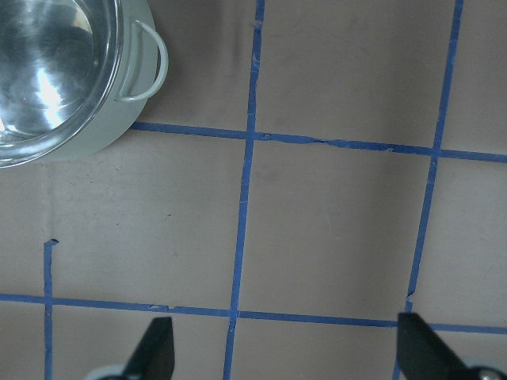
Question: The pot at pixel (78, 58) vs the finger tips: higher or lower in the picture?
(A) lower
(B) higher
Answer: (B) higher

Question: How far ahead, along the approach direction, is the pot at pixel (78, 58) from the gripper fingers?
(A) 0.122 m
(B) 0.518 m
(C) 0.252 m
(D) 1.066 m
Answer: (C) 0.252 m

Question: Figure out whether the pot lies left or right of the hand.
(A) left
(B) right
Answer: (A) left

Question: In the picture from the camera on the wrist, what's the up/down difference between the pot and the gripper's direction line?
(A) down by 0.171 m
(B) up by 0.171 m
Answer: (B) up by 0.171 m

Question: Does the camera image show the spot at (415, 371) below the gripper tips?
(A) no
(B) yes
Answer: (B) yes

